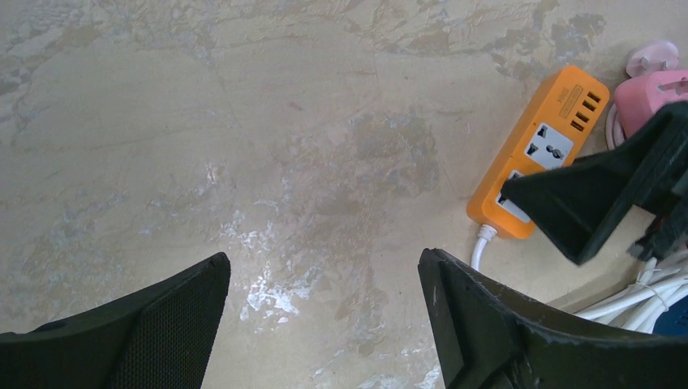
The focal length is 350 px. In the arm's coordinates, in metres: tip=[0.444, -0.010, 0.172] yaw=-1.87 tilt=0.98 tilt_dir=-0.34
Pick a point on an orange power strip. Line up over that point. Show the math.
Orange power strip: pixel (557, 121)
Spot straight below the gripper: (328, 249)
Error right in the picture ≈ 0.194 m
Error up in the picture ≈ 0.109 m
Picture right, in the arm's axes = (cos(yaw), sin(yaw)) = (cos(-1.87), sin(-1.87)) = (-0.295, -0.956)
Picture up, in the arm's axes = (-sin(yaw), cos(yaw)) = (0.956, -0.295)
Move = error right × picture right + error up × picture up = 0.194 × (-0.295, -0.956) + 0.109 × (0.956, -0.295) = (0.047, -0.218) m
Target = tip + move = (0.444, -0.010) + (0.047, -0.218) = (0.491, -0.228) m
Distance to move = √(0.047² + (-0.218)²) = 0.223 m
Lined up to begin with (within 0.02 m)? 0.223 ≥ 0.02, so no
